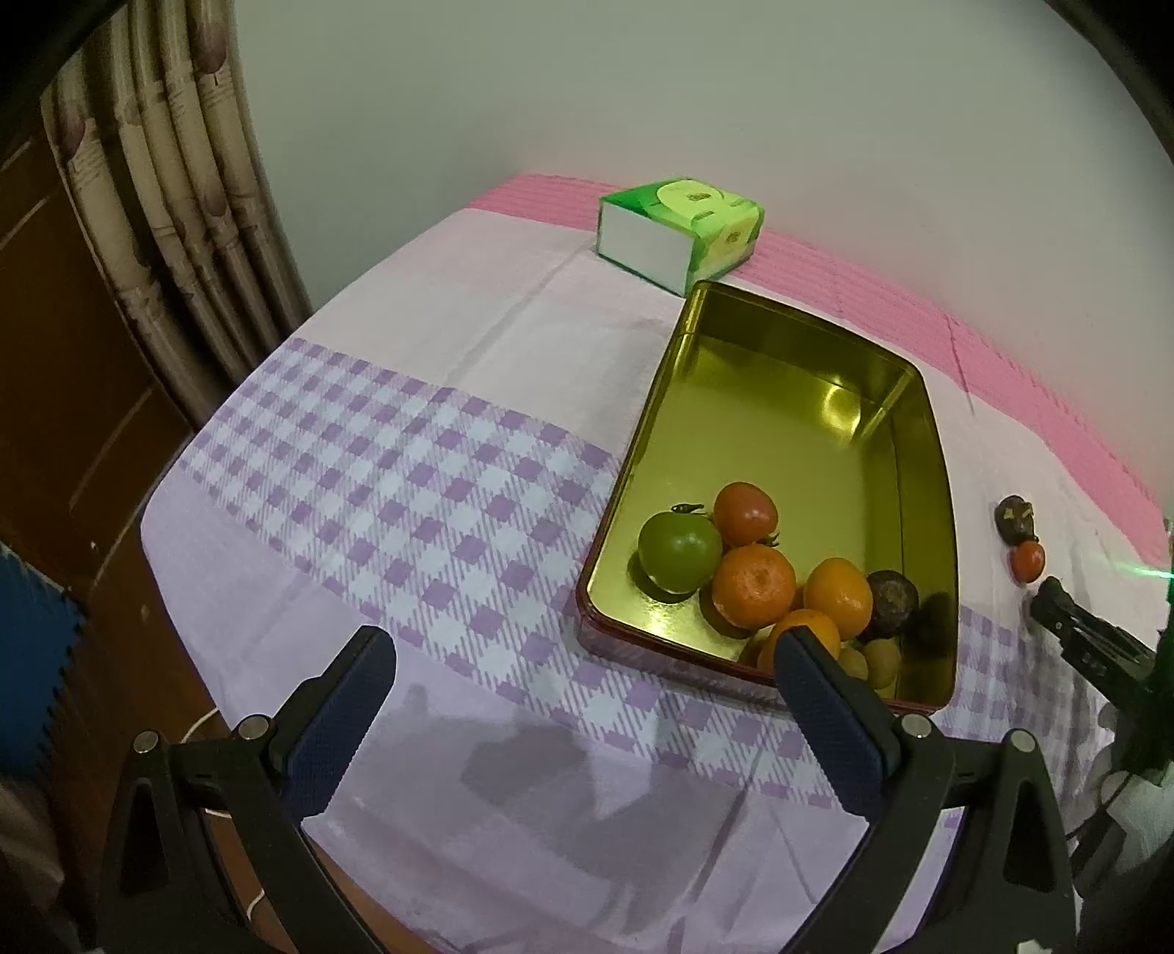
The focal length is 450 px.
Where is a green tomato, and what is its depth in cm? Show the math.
Position in the image: (679, 548)
Opposite edges: (638, 550), (720, 556)
Size in pixels = sqrt((720 - 638)^2 + (556 - 550)^2) = 82 px
True size: about 3.7 cm
Depth = focal length * true size / size in pixels = 450 * 3.7 / 82 = 20.3 cm
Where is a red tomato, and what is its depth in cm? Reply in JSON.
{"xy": [743, 511], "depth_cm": 20.3}
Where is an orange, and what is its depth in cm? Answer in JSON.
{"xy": [837, 588], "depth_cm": 18.1}
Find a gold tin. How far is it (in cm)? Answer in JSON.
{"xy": [768, 395], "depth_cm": 28.0}
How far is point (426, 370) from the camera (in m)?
0.277
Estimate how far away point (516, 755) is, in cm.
16.8
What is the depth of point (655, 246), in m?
0.318
